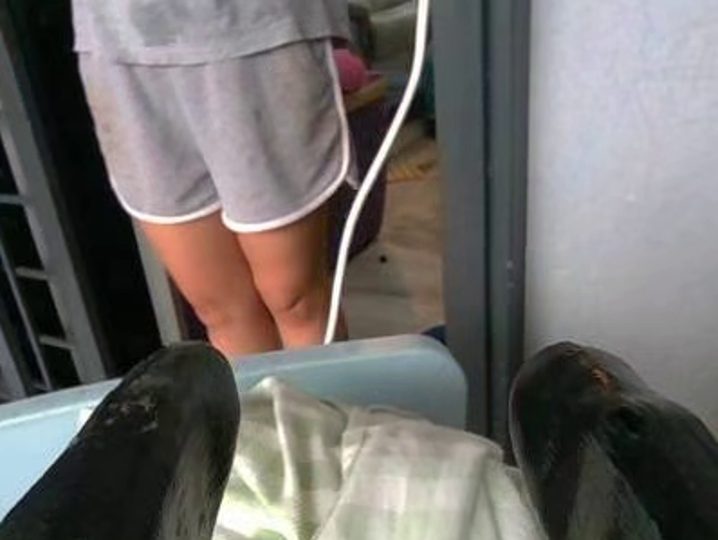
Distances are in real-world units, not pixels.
The segment joining the spot at pixel (515, 17) and the spot at pixel (42, 183) has a length of 30.2 inches.
From the camera's viewpoint, the closer of the spot at pixel (285, 335) and the spot at pixel (17, 354) is the spot at pixel (285, 335).
As for the spot at pixel (484, 53) and the spot at pixel (42, 183), the farther away is the spot at pixel (42, 183).
Between the spot at pixel (515, 17) and the spot at pixel (100, 524), the one that lies farther from the camera is the spot at pixel (515, 17).
The spot at pixel (466, 228) is at a depth of 31.7 inches.
